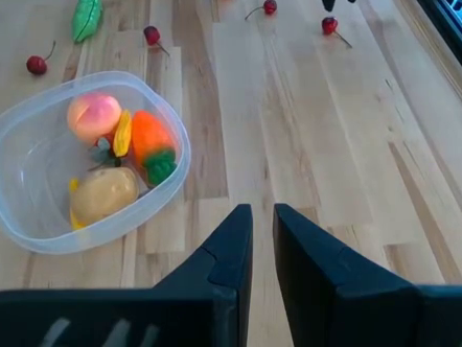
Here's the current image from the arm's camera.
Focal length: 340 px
### In this picture, how far from the camera is the orange carrot at (147, 137)?
1. 324 mm
2. 562 mm
3. 973 mm
1.

### Before the grasp: does the tan ball at (105, 192) fit within a 61 mm grip aperture?
1. Yes
2. No
1.

### Estimate depth: the tan ball at (105, 192).
1. 140 mm
2. 69 mm
3. 34 mm
4. 284 mm
4.

### How long do you think the tan ball at (105, 192) is?
1. 59 mm
2. 101 mm
1.

